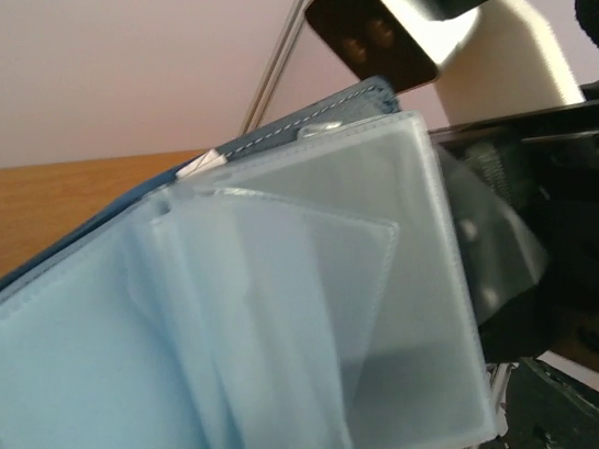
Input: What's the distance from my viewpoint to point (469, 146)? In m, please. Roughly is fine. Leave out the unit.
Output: 0.11
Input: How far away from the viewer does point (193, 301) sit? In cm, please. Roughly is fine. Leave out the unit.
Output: 9
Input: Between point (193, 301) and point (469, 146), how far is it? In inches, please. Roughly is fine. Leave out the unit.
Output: 3
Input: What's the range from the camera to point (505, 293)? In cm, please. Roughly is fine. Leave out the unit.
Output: 12
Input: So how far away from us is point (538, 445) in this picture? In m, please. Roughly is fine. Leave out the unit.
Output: 0.08
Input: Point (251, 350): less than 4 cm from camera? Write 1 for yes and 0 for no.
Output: 0
